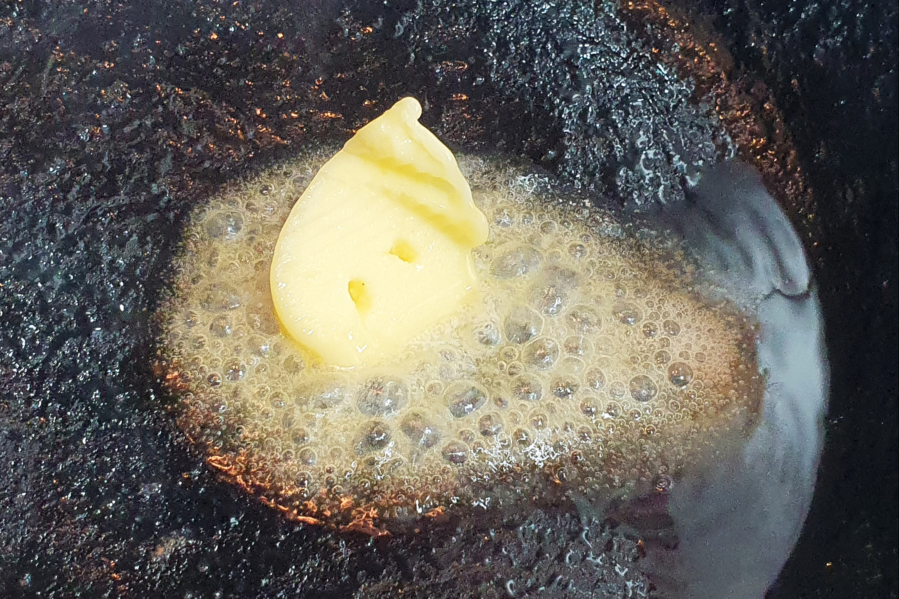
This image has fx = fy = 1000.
Give me the depth of the golden melted butter @ (471,376). In cm, please. Round it.
Answer:
16 centimeters.
Depth to the butter @ (377,243), please. In cm, please. Round it.
Answer:
15 centimeters.
please estimate depth for the spot at (32,259)
In cm, please. Round it.
Answer:
16 centimeters.
Could you estimate how far the spot at (870,45) is from the camera (cm)? Round it.
Answer:
16 centimeters.
